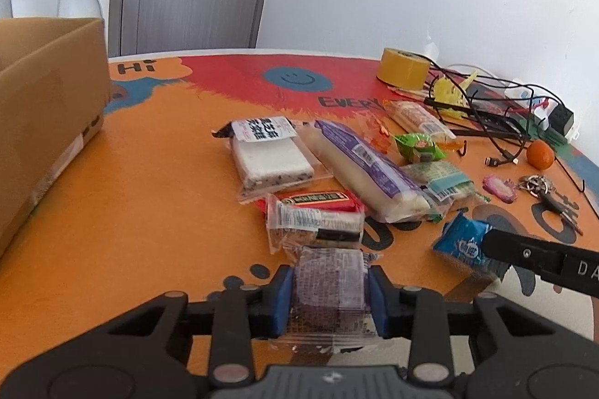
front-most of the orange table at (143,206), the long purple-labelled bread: The orange table
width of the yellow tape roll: 7.7 cm
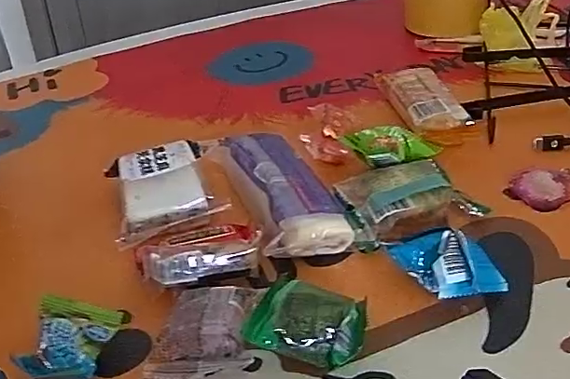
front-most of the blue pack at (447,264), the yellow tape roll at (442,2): The blue pack
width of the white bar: 5.2 cm
